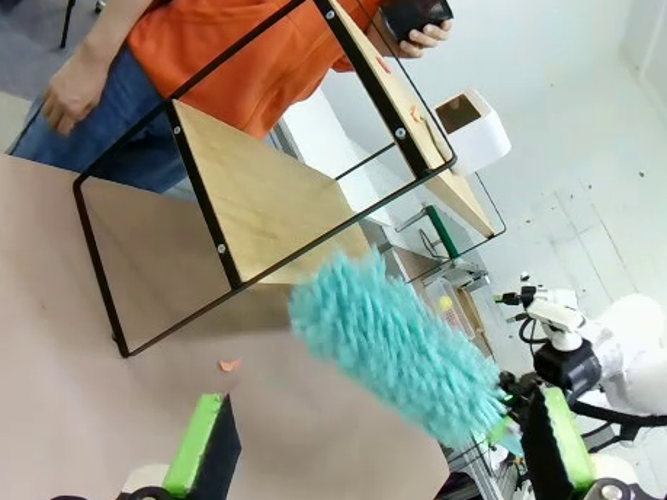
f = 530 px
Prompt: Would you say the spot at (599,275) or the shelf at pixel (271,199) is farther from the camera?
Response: The spot at (599,275) is the more distant one.

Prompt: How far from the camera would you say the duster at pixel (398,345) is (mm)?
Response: The duster at pixel (398,345) sits about 508mm away.

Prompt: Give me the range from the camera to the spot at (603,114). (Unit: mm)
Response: Its depth is about 2842mm.

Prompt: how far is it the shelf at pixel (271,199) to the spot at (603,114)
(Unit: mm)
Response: My estimate is 2957mm.

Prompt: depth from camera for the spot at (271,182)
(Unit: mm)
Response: Roughly 578mm from the viewpoint.

